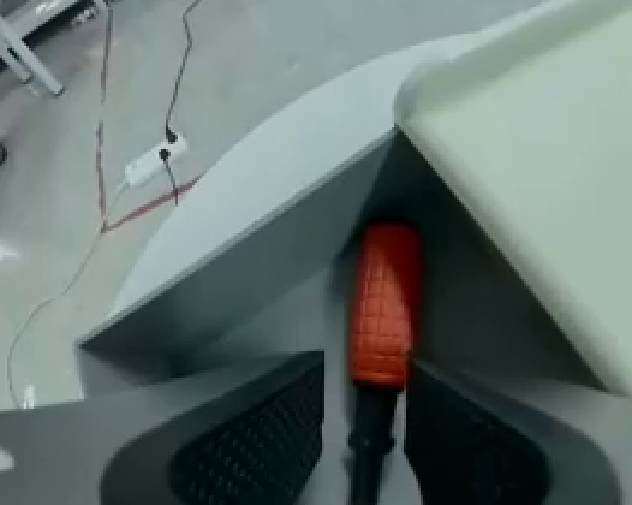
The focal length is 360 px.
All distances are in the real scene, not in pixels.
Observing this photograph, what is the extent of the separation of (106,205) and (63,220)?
0.216 metres

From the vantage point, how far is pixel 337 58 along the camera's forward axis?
1181mm

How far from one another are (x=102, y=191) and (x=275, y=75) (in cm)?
76.0

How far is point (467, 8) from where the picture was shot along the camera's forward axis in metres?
1.130

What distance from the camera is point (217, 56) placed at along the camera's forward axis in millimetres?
1354

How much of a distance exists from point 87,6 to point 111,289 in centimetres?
211.3

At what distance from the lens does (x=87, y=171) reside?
129.6 cm

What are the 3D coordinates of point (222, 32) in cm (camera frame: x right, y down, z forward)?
(-44.6, -95.6, 141.8)

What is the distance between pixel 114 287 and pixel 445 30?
143.3cm

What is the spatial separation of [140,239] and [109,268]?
0.139m

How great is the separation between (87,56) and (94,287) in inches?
55.55

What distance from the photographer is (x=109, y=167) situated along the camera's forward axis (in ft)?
4.176

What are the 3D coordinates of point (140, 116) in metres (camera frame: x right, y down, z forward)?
(-0.717, -0.514, 1.334)

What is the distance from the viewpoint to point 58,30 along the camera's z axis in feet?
6.497

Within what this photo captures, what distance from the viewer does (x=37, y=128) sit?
1.536 metres

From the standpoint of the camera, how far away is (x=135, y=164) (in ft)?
4.034

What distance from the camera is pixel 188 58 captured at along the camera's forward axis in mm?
1401

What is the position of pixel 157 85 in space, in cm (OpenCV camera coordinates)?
(-69.0, -67.5, 138.4)
